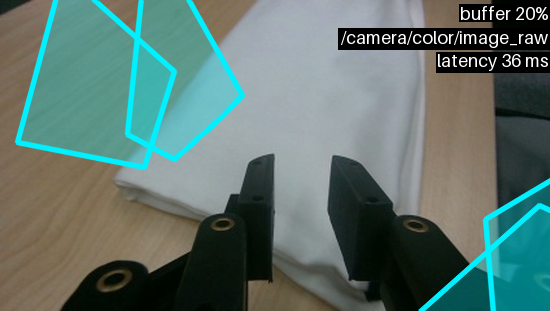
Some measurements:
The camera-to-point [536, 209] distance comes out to 27.1 centimetres.
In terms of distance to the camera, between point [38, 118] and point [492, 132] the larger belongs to point [38, 118].
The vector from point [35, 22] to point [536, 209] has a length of 62.2 centimetres.
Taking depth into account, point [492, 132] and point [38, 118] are 36.1 centimetres apart.
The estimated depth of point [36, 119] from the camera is 24.2 centimetres.
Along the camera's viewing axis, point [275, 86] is 20.3 centimetres out.
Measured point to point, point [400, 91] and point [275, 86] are 8.4 centimetres apart.
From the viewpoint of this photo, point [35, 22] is 37.0 centimetres away.
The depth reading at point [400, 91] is 18.2 centimetres.
